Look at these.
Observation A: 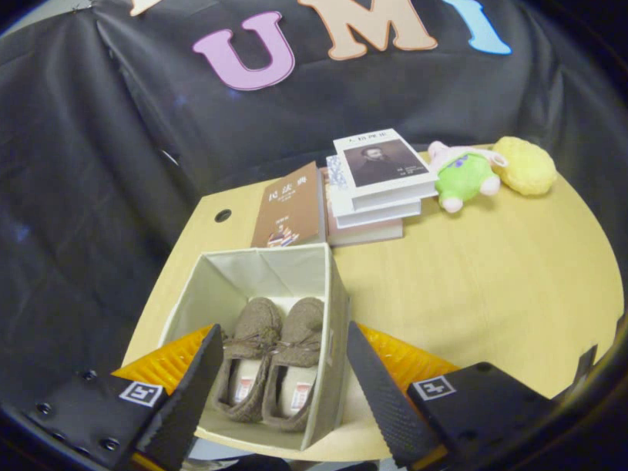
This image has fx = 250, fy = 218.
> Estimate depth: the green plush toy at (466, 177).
about 16.7 in
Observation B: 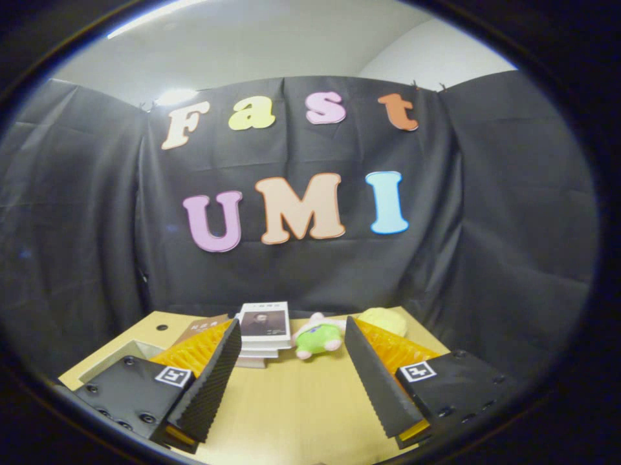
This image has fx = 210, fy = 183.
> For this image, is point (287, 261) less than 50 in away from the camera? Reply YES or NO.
YES
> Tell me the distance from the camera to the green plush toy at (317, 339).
about 20.4 in
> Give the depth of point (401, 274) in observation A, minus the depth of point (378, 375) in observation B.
14.0 in
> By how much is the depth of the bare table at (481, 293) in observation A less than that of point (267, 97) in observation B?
20.9 in
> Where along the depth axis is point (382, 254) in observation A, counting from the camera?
about 18.4 in
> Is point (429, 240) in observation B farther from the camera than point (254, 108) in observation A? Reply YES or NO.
YES
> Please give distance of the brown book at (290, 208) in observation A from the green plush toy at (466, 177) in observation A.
about 14.8 in
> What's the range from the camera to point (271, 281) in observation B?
about 36.6 in
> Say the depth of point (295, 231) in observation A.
about 18.5 in
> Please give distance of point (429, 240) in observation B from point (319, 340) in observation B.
about 28.0 in
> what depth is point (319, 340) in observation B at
about 20.3 in
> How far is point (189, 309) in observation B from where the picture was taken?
about 35.9 in
